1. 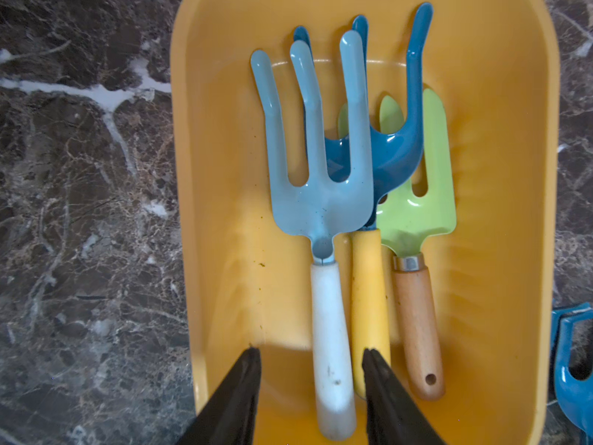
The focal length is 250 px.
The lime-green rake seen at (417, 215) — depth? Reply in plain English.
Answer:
About 158 mm from the camera.
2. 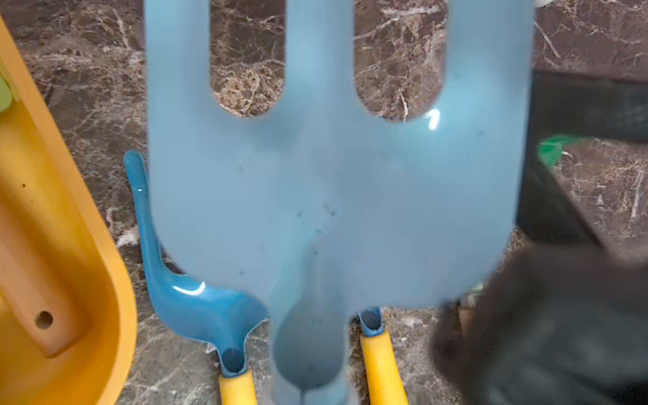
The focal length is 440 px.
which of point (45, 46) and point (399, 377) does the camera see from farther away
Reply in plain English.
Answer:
The more distant is point (399, 377).
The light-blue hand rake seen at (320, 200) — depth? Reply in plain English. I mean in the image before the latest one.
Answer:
It's about 148 mm away.
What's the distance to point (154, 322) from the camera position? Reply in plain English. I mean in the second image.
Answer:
That's 220 mm.
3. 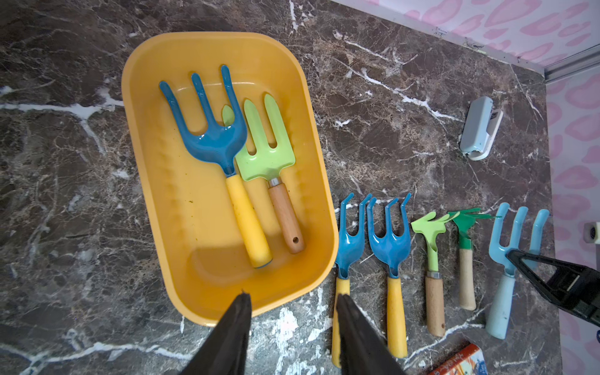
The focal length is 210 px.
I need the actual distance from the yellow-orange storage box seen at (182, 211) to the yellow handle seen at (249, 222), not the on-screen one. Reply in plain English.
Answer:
Looks like 72 mm.
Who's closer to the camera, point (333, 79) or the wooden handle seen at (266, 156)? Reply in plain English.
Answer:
That's the wooden handle seen at (266, 156).
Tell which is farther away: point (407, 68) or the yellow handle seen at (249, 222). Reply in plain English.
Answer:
Point (407, 68) is deeper.
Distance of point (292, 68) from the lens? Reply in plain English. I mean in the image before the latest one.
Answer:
It's about 74 mm away.
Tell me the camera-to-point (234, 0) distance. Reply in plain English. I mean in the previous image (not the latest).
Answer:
That's 243 mm.
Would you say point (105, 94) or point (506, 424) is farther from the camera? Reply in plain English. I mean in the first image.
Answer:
Point (105, 94), I'd say.
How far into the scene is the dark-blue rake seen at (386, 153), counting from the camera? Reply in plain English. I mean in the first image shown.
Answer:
Estimated at 143 mm.
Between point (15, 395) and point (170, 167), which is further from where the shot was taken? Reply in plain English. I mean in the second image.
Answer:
point (15, 395)
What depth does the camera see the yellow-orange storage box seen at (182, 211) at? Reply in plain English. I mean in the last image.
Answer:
I'd say 228 mm.
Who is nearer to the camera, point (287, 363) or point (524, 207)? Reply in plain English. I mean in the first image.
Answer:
It looks like point (524, 207) is nearer.
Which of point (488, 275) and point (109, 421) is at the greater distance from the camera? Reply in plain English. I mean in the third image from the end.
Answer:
Probably point (109, 421).
